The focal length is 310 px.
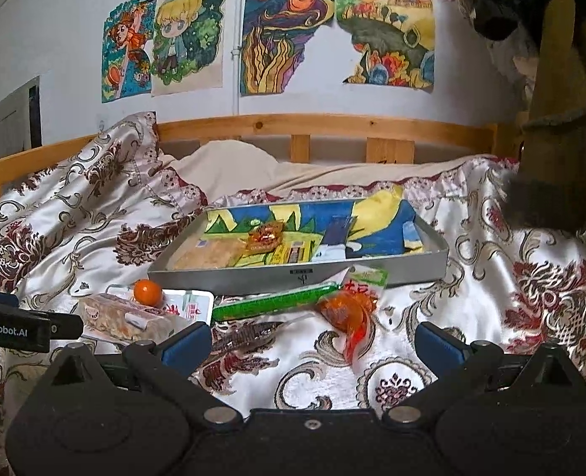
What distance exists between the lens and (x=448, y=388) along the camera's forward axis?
0.202ft

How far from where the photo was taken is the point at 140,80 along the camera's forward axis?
84.0 centimetres

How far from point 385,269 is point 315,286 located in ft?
0.257

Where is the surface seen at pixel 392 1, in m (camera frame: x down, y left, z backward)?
(-0.622, -0.244, -0.616)

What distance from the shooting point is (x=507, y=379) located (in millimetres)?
68

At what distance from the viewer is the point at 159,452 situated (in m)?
0.041

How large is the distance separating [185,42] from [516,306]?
99.9 cm

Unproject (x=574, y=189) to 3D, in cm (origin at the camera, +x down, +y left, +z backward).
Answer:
(-7.0, -36.9, -28.7)

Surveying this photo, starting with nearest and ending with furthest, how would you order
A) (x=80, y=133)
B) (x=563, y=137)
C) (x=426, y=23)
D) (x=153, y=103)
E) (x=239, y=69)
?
(x=563, y=137) < (x=426, y=23) < (x=239, y=69) < (x=153, y=103) < (x=80, y=133)

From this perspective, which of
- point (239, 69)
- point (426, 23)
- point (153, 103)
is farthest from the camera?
point (153, 103)

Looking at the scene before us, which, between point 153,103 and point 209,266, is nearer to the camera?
point 209,266

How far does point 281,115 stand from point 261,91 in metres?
0.121

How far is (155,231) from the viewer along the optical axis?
1.577 ft

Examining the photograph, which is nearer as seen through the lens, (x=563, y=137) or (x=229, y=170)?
(x=563, y=137)

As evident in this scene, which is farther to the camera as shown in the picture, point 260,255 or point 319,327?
point 260,255

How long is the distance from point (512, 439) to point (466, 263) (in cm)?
38.0

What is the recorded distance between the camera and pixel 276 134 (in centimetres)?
76.1

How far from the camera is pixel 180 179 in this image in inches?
26.15

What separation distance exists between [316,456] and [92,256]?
1.526ft

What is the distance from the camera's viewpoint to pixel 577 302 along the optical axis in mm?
210

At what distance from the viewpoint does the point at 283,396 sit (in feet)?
0.716

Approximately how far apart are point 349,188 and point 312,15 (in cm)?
50.0

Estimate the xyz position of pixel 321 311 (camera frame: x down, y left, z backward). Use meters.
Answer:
(0.074, -0.028, -0.310)
